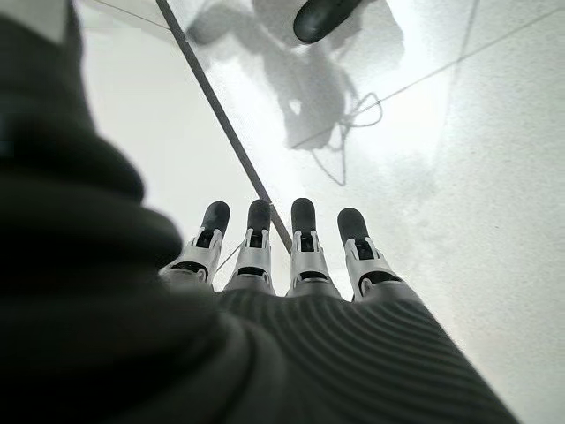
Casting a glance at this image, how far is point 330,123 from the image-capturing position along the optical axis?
514 millimetres

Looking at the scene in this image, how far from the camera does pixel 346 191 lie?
53.0 cm

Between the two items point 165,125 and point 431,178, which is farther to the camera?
point 431,178

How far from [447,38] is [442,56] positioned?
0.092ft

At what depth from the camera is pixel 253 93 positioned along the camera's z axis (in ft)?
1.758

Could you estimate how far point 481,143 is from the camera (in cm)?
45.8

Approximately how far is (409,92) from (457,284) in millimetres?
376

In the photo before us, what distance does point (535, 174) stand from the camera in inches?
17.50

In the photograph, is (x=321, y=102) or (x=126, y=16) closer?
(x=126, y=16)

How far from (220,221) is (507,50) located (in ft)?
1.881

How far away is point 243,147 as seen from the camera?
56.0cm

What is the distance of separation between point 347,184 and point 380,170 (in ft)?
0.211

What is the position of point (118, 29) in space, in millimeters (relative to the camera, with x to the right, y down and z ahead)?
(-192, -254, 359)

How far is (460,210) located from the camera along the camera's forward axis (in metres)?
0.487

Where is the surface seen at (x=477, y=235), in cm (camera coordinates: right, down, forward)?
(40.8, 3.9, 48.7)

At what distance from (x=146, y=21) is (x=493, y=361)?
89.4 centimetres

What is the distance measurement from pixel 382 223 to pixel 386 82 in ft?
0.862

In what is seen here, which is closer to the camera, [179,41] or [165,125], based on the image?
[165,125]

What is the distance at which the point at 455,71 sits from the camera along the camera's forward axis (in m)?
0.442

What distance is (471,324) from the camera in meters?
0.514

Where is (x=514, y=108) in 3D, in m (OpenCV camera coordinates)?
(0.429, -0.178, 0.431)
